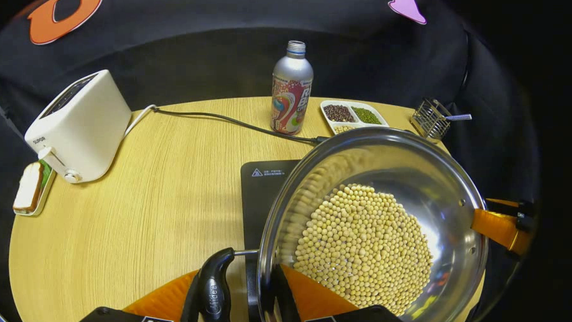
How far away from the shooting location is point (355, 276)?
0.160 metres

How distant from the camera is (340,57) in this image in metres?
0.511

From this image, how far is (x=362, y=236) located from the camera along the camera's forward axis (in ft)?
0.616

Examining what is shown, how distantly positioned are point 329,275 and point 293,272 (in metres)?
0.067

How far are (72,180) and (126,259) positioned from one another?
0.687 feet

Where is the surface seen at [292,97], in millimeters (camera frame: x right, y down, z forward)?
(13, -117, 317)

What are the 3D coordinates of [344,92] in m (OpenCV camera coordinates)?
(0.200, -0.253, 0.617)

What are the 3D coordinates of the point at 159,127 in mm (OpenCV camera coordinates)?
(-261, -91, 368)

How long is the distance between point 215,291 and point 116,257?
22.2 centimetres

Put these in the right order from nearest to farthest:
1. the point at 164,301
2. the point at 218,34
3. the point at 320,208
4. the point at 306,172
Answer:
1. the point at 164,301
2. the point at 306,172
3. the point at 320,208
4. the point at 218,34

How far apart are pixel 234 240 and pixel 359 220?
15.7 centimetres

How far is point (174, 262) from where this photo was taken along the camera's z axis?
0.202m

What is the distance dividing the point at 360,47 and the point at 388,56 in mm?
121

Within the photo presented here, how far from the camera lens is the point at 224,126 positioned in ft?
1.264

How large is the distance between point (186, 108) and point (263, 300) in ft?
1.489

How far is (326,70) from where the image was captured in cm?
54.2

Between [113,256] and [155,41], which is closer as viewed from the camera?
[113,256]

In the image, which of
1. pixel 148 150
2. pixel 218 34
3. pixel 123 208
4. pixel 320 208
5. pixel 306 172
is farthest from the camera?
pixel 218 34

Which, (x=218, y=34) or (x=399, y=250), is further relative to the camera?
(x=218, y=34)

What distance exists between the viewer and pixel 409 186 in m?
0.213

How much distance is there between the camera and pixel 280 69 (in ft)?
0.961

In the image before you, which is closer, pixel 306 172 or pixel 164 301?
pixel 164 301

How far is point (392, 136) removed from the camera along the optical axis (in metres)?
0.182
